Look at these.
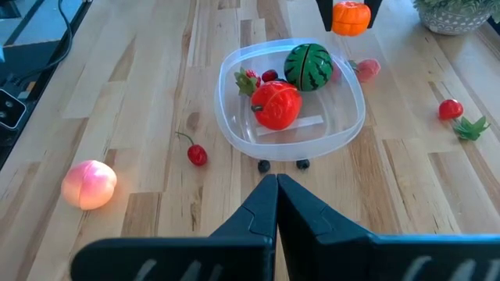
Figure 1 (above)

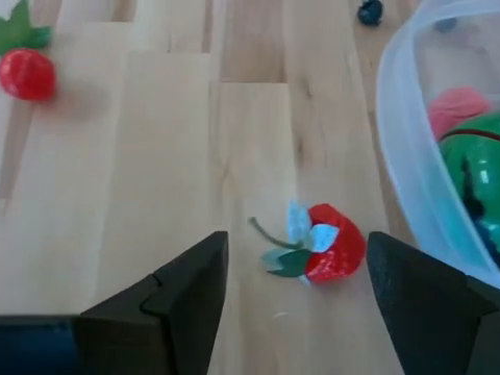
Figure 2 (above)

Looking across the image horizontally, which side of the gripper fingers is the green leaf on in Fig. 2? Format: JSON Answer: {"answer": "left"}
